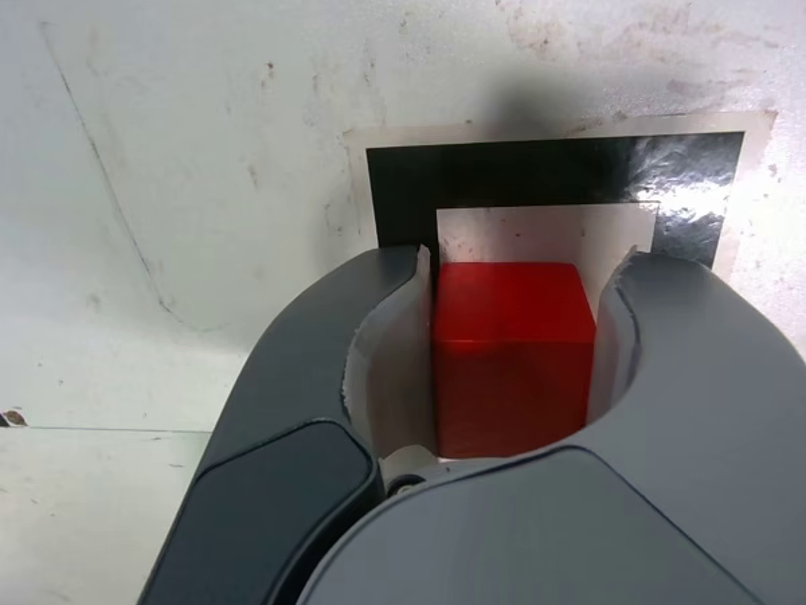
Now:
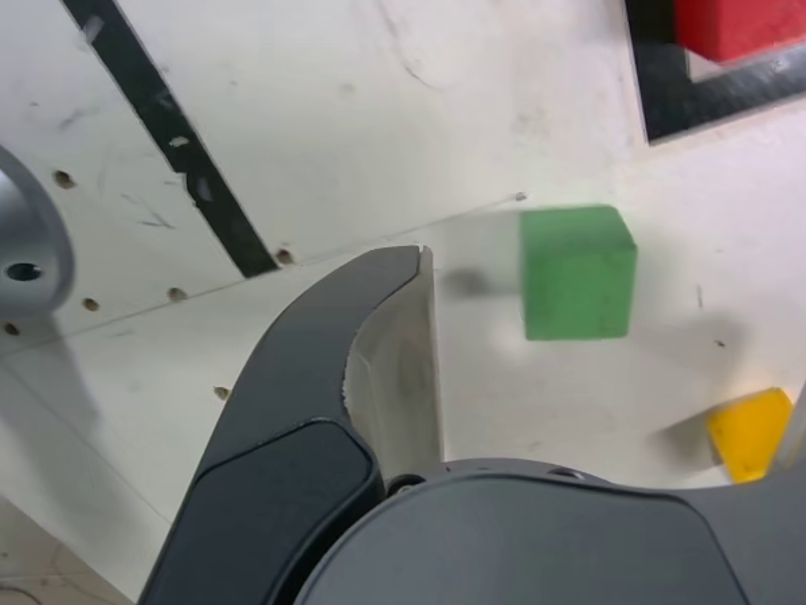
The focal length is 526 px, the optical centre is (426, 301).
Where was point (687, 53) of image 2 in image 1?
hidden
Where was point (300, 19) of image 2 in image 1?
[40, 226]
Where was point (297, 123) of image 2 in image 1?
[35, 312]
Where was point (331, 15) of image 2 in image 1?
[77, 233]
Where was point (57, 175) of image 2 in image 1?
out of view
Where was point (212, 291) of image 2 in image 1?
out of view
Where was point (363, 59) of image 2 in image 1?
[112, 281]
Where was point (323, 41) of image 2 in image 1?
[67, 251]
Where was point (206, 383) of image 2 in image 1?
out of view
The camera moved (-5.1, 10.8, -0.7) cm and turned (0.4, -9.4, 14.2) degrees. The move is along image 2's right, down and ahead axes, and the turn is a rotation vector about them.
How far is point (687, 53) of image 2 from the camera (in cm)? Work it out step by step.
Same point in image 1: hidden, so can't triangulate
Depth ≈ 18.5 cm
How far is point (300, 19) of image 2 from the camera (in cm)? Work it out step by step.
Same point in image 1: (40, 226)
Lens distortion: small
Without the rotation = (40, 226) rotated by (-0.4, 9.4, -14.2) degrees = (154, 314)
Parallax in y = 314 - 19 = 295 px
Pixels from centre = 314 - 301 = 13 px
Depth = (focal length × move down - pixels from centre × move ahead) / parallax = (526 × 10.8 - 13 × (-0.7)) / 295 = (5680.8 - (-9.1)) / 295 = 5689.9 / 295 = 19.3 cm
